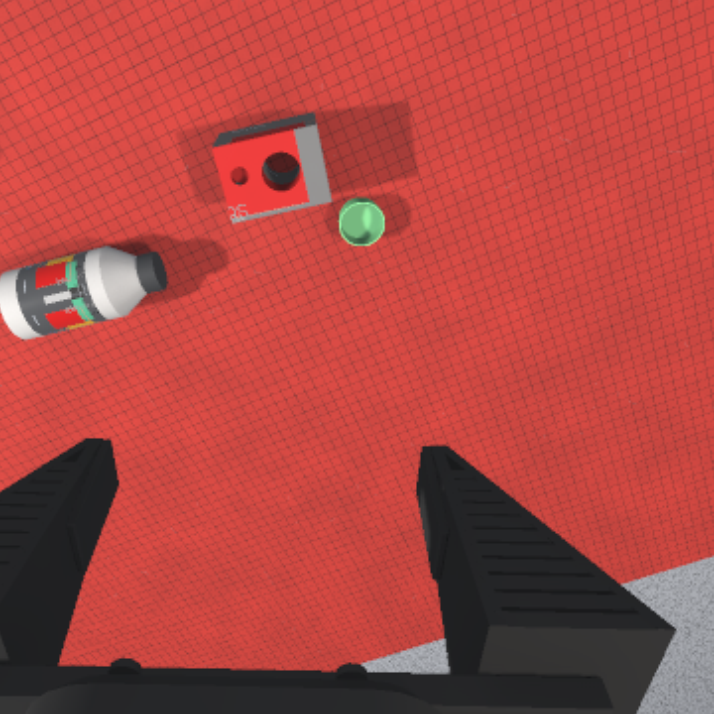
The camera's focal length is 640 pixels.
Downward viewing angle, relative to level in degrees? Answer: 60
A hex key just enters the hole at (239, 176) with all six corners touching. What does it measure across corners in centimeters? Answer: 1.2
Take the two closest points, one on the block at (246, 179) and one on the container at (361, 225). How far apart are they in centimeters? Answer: 2.0
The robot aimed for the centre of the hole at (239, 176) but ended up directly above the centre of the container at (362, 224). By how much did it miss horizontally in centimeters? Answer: 9.9
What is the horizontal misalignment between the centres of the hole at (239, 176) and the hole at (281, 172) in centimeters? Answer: 2.8
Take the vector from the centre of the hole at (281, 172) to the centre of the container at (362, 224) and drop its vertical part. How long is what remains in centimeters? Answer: 7.7
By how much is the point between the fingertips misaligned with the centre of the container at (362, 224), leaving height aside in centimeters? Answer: 7.8
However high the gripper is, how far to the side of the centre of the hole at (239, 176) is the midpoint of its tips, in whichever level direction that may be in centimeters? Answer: 3.0
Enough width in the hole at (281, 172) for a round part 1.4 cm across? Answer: yep
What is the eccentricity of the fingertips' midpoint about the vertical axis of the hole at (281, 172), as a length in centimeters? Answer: 0.3
